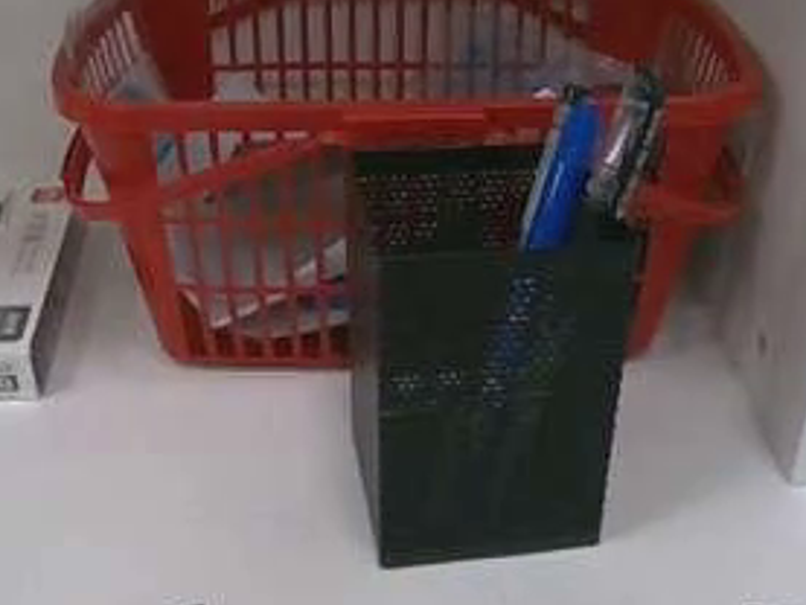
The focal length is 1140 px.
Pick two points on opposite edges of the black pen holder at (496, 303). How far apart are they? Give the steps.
Actual size ≈ 12.8 cm
Edges: (496, 149), (496, 554)
Apparent size = 554 − 149 = 405 px
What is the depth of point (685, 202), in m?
0.385
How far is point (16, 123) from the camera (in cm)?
55.3
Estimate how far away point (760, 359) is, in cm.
41.8
